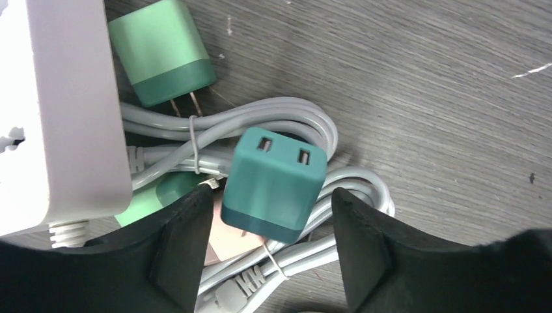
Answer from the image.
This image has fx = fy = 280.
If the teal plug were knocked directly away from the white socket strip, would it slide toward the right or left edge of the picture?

Right

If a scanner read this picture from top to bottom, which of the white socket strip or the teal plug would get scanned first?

The white socket strip

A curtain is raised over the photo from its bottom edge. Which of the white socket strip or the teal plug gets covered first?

The teal plug

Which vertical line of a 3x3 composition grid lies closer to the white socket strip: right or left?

Left

